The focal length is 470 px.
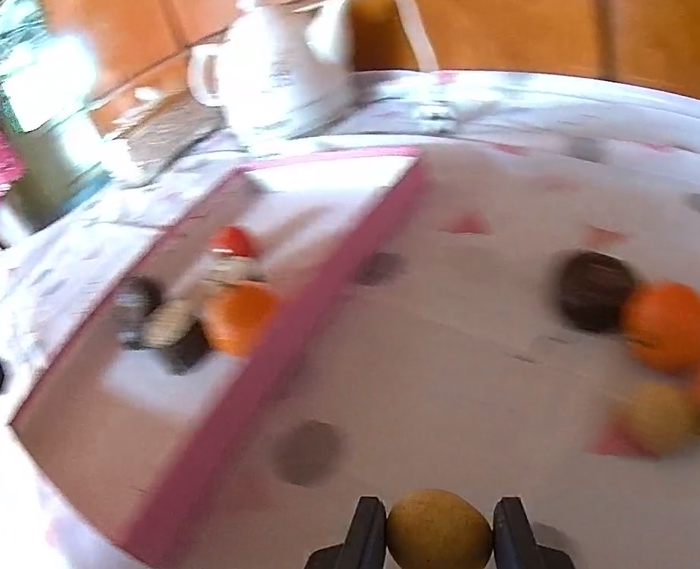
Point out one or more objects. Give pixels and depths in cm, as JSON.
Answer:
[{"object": "pink tray", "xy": [267, 365], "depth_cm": 21.1}, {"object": "dark fruit", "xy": [595, 290], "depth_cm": 18.6}, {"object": "yellowish fruit", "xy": [661, 415], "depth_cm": 13.1}, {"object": "small yellow-brown fruit", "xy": [440, 537], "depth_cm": 9.4}]

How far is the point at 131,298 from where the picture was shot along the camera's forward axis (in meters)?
0.286

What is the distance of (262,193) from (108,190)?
0.526 m

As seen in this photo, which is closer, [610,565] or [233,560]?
[610,565]

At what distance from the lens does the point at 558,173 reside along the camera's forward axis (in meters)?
0.296

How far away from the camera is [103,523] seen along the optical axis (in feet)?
0.628

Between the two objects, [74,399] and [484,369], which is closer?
[484,369]

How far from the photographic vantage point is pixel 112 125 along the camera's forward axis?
1.276 meters

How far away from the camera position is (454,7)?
43.8 centimetres

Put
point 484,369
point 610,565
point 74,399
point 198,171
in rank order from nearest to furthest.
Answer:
point 610,565, point 484,369, point 74,399, point 198,171

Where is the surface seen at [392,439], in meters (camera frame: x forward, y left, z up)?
(0.181, -0.017, -0.063)

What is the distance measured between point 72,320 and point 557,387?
42.1 centimetres

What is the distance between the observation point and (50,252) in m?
0.646

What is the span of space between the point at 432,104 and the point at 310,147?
12.2cm

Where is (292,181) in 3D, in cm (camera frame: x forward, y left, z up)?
(39.2, 5.1, 8.9)

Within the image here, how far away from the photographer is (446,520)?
9.6cm

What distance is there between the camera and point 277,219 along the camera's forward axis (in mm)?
360

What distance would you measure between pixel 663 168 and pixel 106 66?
4.298 feet
